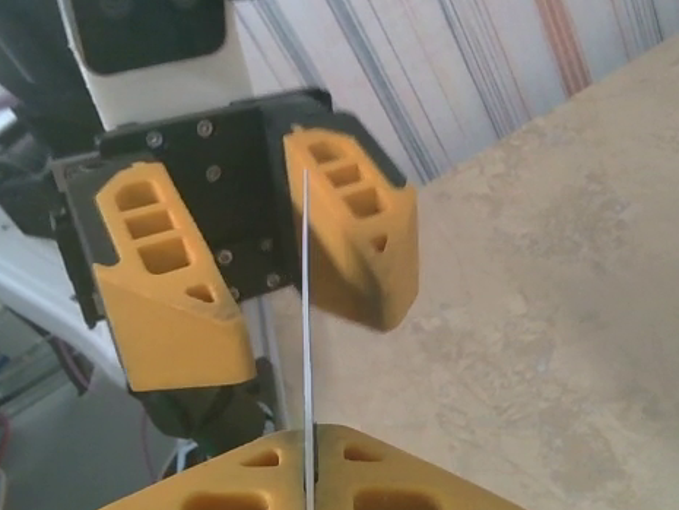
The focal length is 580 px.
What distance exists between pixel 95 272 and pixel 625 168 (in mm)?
551

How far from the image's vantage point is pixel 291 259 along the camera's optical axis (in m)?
0.201

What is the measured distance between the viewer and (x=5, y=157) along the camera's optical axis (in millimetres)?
289

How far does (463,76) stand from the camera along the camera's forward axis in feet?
2.410

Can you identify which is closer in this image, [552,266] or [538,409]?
[538,409]

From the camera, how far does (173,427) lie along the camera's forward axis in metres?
0.456

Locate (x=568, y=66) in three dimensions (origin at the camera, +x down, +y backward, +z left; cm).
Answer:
(-24.4, -75.3, -29.6)

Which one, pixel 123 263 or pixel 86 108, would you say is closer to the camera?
pixel 123 263

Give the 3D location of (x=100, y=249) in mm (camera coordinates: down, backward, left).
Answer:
(-1, -128, 55)

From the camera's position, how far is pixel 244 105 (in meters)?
0.182

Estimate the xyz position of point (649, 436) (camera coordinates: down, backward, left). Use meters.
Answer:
(0.112, -0.364, -0.191)

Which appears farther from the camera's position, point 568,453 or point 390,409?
point 390,409

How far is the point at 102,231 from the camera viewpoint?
5.21 inches

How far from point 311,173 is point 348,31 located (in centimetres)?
57.9

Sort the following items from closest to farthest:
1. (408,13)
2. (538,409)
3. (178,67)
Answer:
(178,67), (538,409), (408,13)

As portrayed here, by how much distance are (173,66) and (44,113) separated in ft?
0.374

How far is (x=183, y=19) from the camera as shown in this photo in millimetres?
161

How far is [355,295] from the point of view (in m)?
0.148

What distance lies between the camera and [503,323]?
0.492m

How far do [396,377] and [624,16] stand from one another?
560 millimetres

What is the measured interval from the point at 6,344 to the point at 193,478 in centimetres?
105.2

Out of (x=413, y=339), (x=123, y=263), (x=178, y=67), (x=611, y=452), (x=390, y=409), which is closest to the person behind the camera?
(x=123, y=263)

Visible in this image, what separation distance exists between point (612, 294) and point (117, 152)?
1.337ft
